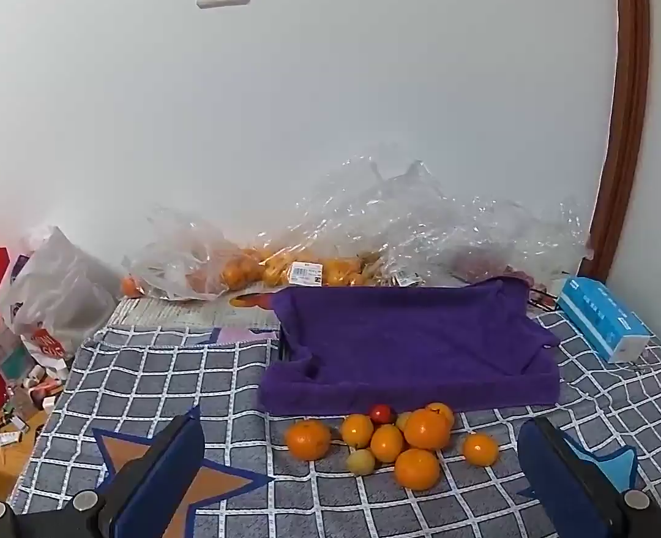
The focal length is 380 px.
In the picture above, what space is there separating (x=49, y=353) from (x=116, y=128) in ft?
1.370

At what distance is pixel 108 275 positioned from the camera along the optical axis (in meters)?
0.668

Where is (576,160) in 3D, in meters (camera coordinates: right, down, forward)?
(0.497, -0.241, 0.634)

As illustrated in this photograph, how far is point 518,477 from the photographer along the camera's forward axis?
283 mm

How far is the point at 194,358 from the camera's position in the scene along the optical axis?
44.1cm

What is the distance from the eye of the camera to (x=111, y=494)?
0.206 feet

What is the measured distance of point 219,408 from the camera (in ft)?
1.213

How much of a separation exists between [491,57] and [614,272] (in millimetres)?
528

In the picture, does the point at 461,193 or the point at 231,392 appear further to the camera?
the point at 461,193

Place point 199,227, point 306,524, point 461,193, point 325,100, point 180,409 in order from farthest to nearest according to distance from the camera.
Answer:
point 461,193
point 325,100
point 199,227
point 180,409
point 306,524

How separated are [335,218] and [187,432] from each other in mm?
525

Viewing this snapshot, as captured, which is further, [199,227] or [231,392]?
[199,227]

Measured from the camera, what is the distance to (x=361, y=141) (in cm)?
60.8

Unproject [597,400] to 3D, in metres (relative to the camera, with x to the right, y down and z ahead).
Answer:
(0.325, 0.153, 0.355)

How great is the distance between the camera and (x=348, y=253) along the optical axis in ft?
2.008

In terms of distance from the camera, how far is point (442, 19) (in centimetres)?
51.8

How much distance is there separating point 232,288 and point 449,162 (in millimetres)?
431

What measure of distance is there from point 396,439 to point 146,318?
0.404m

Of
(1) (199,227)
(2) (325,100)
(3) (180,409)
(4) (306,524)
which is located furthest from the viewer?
(2) (325,100)

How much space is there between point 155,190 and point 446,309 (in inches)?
20.84

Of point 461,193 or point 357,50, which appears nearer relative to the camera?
point 357,50

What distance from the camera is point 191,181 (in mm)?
612

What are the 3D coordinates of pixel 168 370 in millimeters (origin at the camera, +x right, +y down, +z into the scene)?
(-202, 119, 420)
